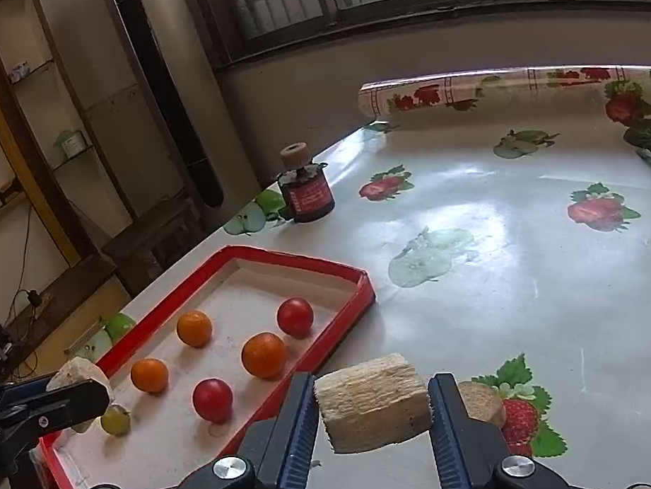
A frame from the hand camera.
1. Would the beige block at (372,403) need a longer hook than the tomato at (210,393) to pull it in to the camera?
no
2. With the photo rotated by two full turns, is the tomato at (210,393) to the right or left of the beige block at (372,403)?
left
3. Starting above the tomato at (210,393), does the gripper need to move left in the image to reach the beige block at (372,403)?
no
